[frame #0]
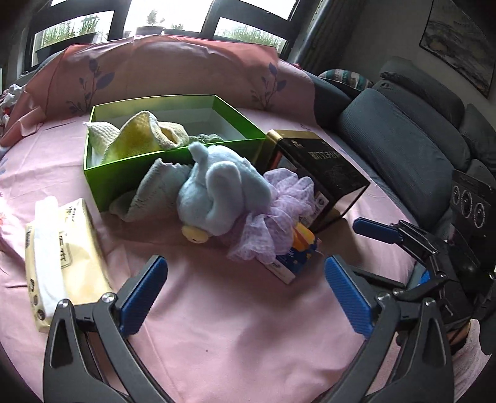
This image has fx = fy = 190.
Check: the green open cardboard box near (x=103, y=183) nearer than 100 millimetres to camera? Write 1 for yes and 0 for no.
0
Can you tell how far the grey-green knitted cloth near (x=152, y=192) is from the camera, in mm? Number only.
179
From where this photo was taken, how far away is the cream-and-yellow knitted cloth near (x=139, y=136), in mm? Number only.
226
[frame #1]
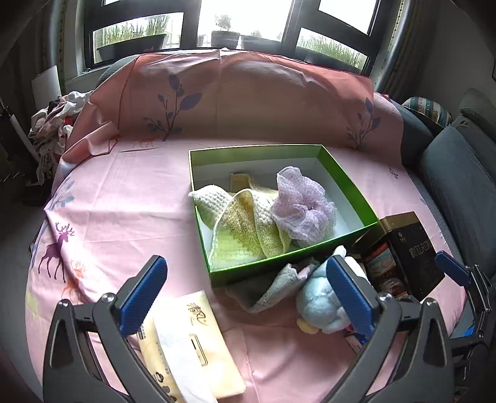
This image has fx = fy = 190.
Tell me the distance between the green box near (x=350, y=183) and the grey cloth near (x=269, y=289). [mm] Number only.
245
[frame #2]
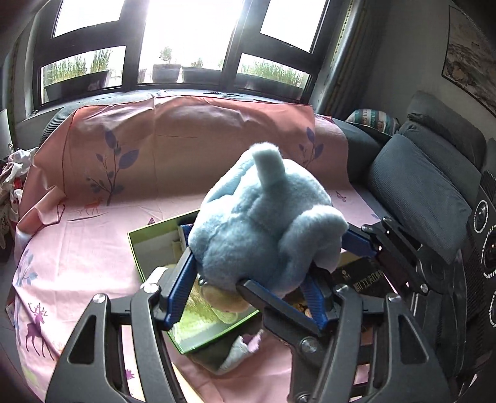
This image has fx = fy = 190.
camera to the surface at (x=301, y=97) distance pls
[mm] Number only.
1332
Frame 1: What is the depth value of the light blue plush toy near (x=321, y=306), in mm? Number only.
177
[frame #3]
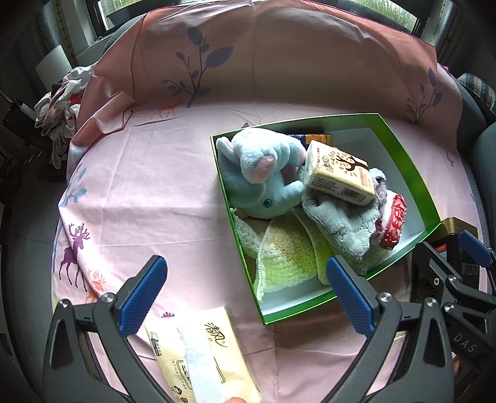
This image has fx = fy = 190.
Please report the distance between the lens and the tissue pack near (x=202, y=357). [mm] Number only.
124
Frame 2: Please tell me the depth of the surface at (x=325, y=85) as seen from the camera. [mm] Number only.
1056
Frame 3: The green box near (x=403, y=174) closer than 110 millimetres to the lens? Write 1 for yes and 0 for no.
0
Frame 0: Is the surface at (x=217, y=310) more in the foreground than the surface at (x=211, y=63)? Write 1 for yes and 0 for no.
1
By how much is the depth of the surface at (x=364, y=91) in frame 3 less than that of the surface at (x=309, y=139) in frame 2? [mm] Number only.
259
